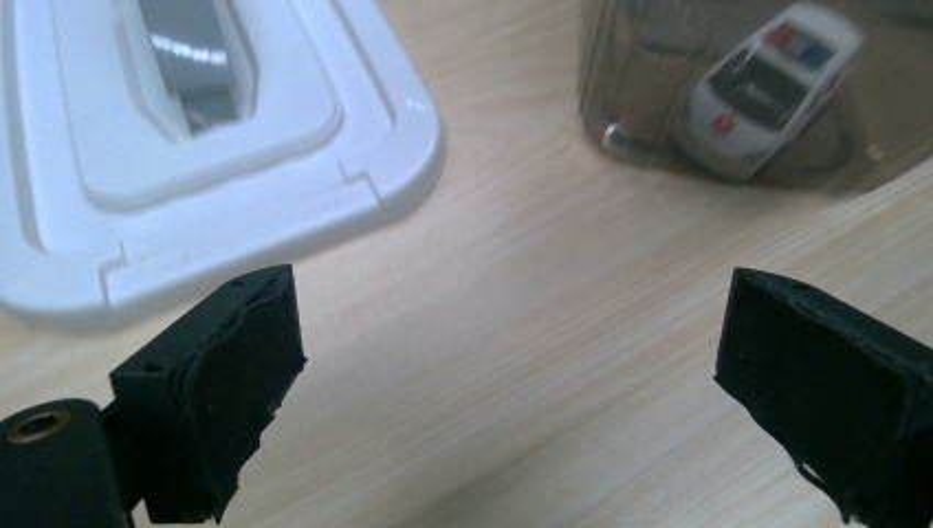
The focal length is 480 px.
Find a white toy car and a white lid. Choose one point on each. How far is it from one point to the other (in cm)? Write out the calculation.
White toy car: at (749, 104), depth ≈ 17.2 cm
White lid: at (150, 207), depth ≈ 17.1 cm
Gap across the image ≈ 21.9 cm
Depth gap = 17.2 − 17.1 = 0.1 cm
Distance = √(gap across the image² + depth gap²) = √(21.9² + 0.1²) = 21.9 cm
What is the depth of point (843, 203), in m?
0.192
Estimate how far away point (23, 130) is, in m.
0.186
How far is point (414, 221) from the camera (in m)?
0.181
